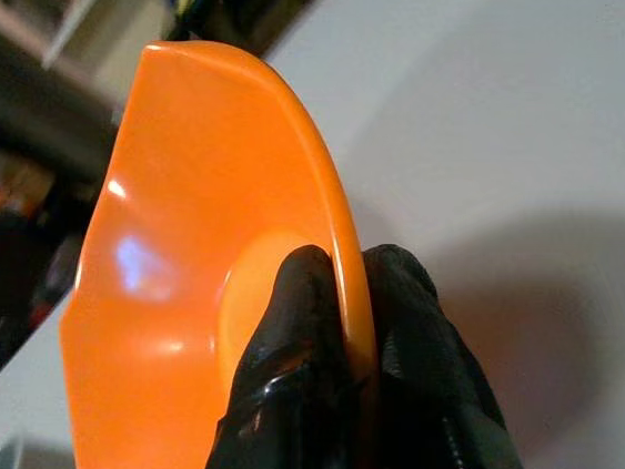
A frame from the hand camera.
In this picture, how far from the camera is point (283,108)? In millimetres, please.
93

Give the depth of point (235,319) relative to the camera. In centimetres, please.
18.8

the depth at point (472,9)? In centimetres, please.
25.7

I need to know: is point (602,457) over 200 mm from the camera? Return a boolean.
False

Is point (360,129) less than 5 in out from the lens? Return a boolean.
False

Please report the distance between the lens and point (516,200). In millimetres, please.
170

